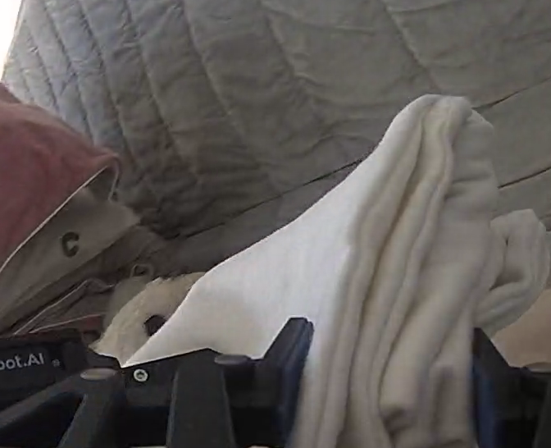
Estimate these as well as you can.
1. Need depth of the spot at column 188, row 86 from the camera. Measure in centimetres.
75.4 cm.
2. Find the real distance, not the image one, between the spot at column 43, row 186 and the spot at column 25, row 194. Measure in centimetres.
2.4 cm.
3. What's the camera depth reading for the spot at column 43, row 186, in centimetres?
65.5 cm.
